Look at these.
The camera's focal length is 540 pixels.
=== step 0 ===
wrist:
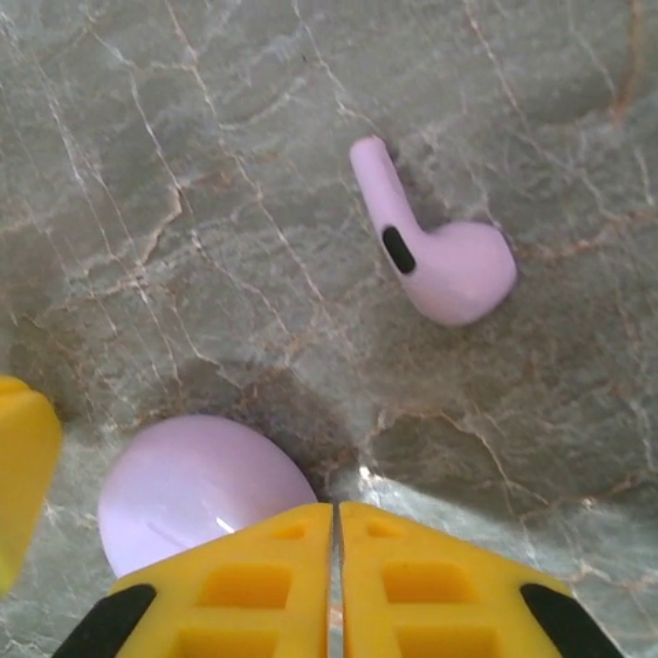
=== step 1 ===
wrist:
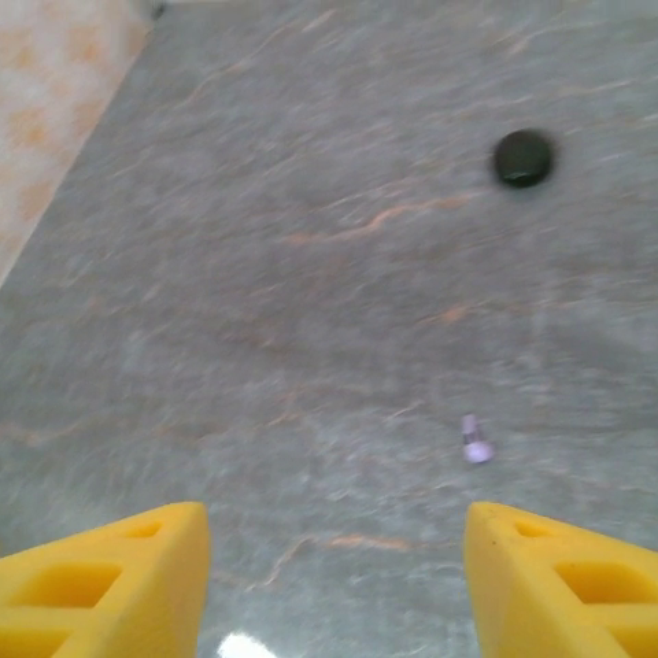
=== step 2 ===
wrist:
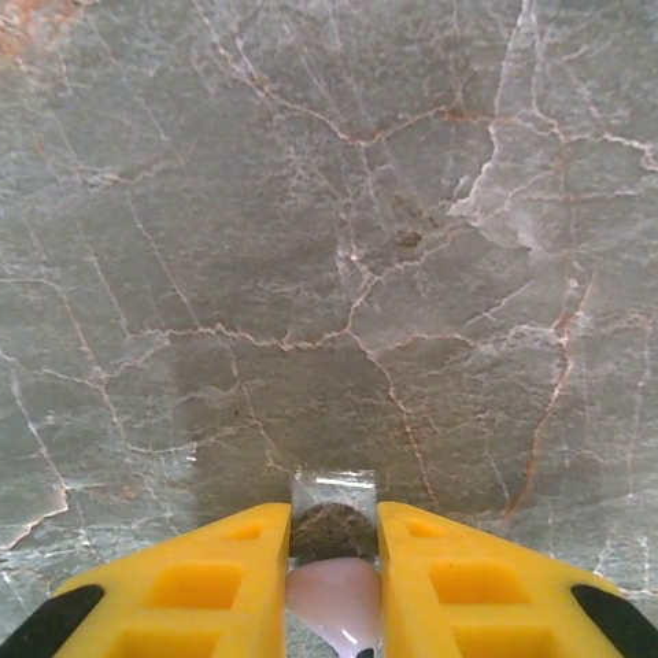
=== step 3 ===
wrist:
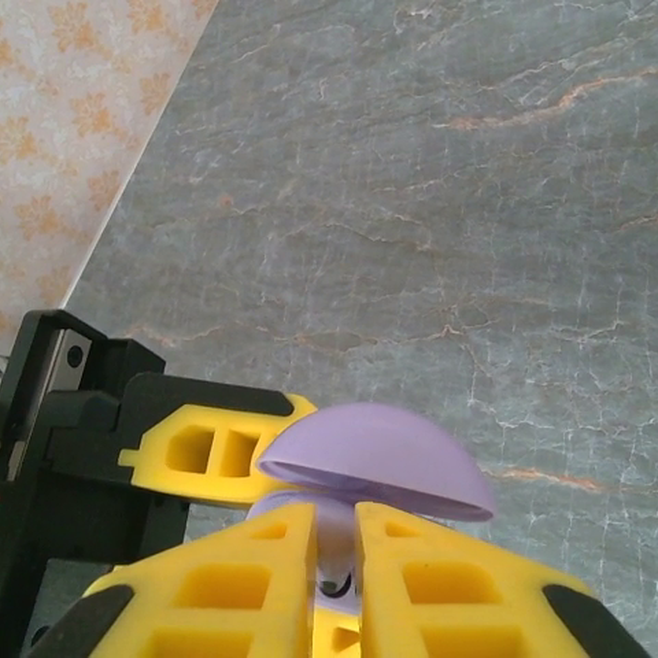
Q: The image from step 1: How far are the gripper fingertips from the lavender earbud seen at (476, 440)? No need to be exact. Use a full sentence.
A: The separation between the fingertips and the lavender earbud seen at (476, 440) measures 28 centimeters.
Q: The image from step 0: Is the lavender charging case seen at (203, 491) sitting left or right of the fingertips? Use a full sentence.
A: The side of the gripper that the lavender charging case seen at (203, 491) is on is the left.
